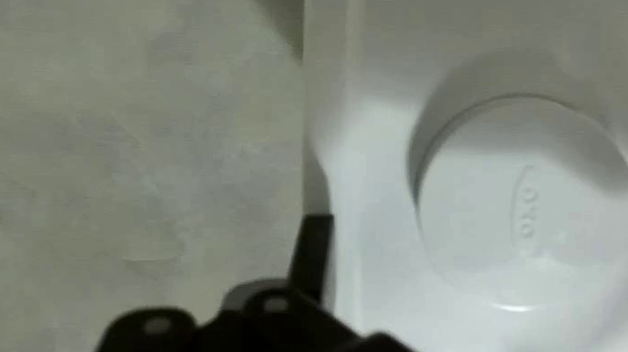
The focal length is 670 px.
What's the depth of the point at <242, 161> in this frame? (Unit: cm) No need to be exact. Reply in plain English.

Looking through the camera, the point at <242, 161> is about 35 cm away.

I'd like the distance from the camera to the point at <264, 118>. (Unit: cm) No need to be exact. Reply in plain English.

The depth of the point at <264, 118> is 34 cm.

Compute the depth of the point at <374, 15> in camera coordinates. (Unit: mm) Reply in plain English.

The range from the camera to the point at <374, 15> is 159 mm.

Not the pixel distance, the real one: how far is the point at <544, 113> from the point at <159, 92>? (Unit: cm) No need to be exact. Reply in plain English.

The distance of the point at <544, 113> from the point at <159, 92> is about 24 cm.

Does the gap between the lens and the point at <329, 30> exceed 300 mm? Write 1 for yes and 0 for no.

0

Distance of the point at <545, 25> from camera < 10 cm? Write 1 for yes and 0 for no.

0

